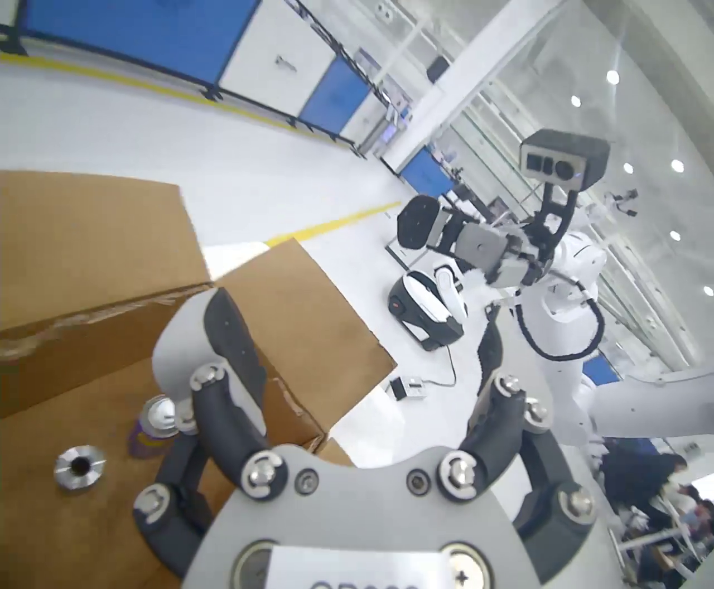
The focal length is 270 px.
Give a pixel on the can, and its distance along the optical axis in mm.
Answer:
(151, 427), 247 mm

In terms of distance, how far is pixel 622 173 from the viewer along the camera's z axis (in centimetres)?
439.4

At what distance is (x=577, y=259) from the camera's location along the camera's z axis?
1.101 feet

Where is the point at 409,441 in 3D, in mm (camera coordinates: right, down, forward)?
(259, 789, 1418)

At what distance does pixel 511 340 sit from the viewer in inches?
3.91

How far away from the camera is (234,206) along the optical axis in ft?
5.447

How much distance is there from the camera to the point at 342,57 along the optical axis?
9.230 ft

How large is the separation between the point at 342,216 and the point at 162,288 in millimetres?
2593

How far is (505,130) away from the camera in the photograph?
5.152 m

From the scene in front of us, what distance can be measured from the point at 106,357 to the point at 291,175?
8.256ft

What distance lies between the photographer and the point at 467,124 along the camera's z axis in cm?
531.5

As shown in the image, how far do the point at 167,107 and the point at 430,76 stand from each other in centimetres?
457.8

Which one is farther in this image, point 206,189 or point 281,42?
point 281,42

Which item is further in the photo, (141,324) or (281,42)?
(281,42)

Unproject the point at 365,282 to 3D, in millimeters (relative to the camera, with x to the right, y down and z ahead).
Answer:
(37, -107, 2237)

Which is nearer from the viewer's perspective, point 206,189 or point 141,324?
point 141,324

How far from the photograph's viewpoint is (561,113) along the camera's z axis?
4.493 meters

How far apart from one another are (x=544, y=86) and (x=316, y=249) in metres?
5.489
